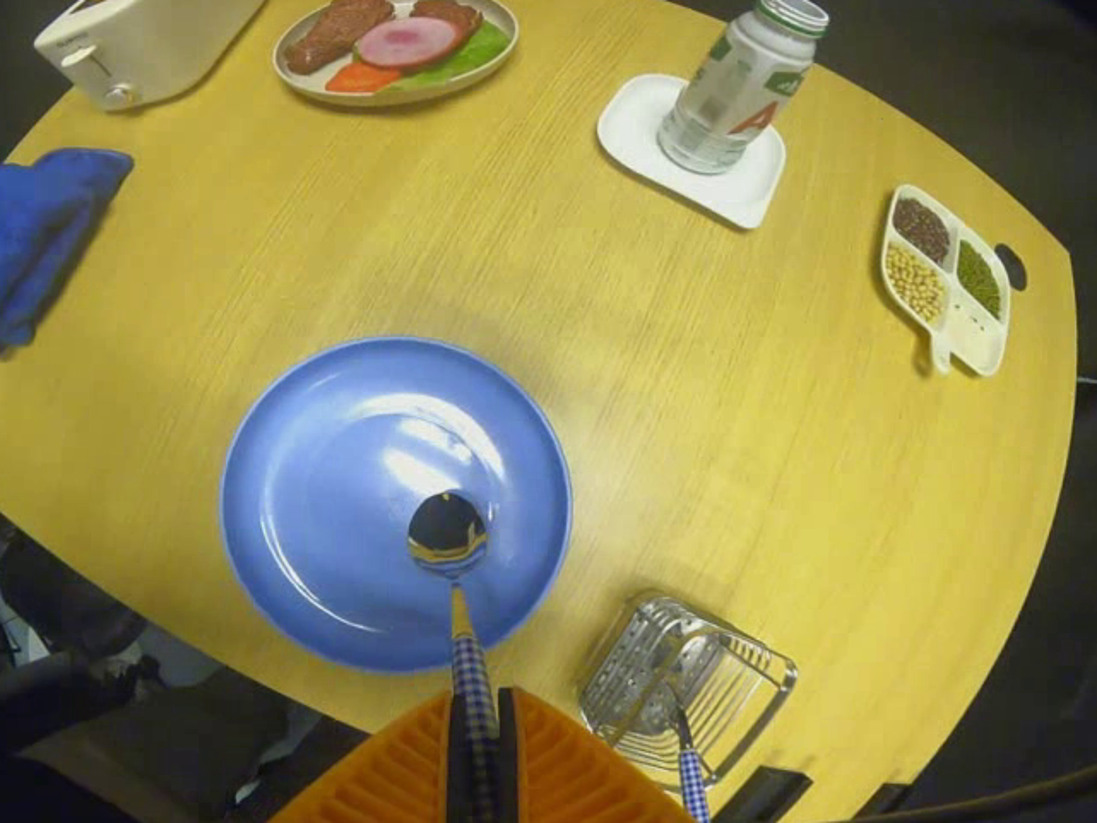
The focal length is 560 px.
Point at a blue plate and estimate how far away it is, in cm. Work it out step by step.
Pixel: (337, 512)
Opposite edges: (219, 505), (570, 505)
Apparent span = 570 − 219 = 351 px
True span ≈ 20.7 cm
Distance = focal length × true span ÷ apparent span = 560 × 20.7 ÷ 351 = 33.0 cm
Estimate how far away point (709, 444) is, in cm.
34.1
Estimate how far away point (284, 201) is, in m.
0.330
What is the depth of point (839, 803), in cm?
33.9
